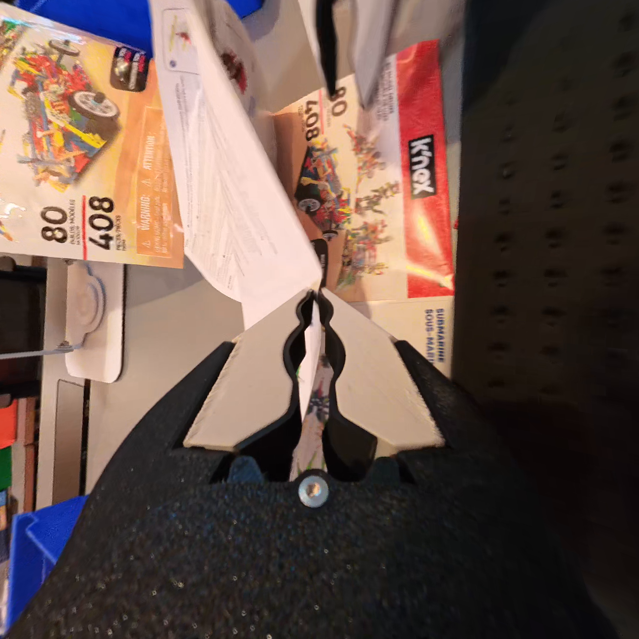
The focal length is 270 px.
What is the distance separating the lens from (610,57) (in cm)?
13.8

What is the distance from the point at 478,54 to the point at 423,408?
0.752 ft

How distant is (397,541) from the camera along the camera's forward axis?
45 mm

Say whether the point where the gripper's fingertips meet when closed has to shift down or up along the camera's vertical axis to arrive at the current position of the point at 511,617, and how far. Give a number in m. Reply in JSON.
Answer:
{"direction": "down", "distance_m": 0.057}

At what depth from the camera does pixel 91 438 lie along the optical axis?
409 millimetres

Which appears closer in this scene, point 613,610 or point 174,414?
point 174,414

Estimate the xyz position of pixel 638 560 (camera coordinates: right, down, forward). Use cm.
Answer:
(15.4, 11.6, 12.9)

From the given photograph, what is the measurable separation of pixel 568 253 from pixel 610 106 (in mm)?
76

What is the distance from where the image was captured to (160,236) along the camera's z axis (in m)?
0.282

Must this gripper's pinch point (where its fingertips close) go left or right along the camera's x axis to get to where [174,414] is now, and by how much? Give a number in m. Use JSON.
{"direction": "left", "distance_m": 0.038}

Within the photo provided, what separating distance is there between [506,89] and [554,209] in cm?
8.0

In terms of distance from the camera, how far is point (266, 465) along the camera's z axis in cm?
7.2

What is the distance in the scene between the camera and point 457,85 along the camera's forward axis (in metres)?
0.188

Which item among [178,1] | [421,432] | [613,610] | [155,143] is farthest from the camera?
[155,143]

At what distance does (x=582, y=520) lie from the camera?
0.139 meters

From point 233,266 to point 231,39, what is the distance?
15.3 centimetres

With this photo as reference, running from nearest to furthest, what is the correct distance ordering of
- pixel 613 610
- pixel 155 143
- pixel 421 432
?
pixel 421 432 → pixel 613 610 → pixel 155 143

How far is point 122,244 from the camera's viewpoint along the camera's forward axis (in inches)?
10.72

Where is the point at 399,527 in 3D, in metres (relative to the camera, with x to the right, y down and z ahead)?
(0.014, 0.036, 0.046)

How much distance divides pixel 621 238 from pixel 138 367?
0.463 m

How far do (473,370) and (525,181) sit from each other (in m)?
0.113

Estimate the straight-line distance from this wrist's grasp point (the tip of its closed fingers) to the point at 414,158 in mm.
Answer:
134

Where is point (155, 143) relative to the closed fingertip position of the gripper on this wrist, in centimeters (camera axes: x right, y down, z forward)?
(-17.5, -17.2, 13.4)

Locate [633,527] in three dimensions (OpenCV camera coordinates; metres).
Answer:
(0.153, 0.101, 0.130)

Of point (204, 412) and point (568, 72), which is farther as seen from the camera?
point (568, 72)

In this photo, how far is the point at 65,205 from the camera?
25.6cm
